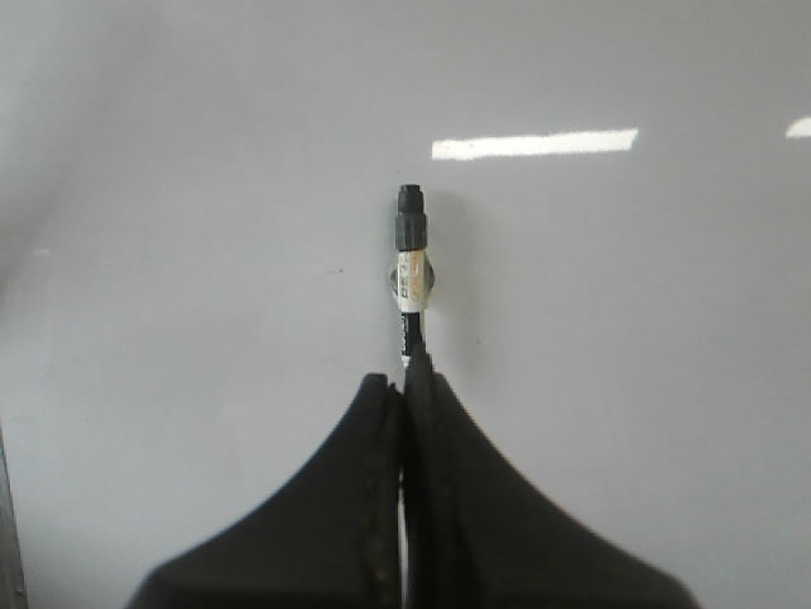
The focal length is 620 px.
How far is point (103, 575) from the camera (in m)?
0.44
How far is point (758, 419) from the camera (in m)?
0.43
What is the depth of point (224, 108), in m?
0.39
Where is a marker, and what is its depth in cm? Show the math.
Location: (412, 278)
Opposite edges: (393, 275), (432, 275)
Size in pixels = 432 - 393 = 39 px
Real size ≈ 2.6 cm
Depth = focal length · real size / size in pixels = 620 · 2.6 / 39 = 41.3 cm
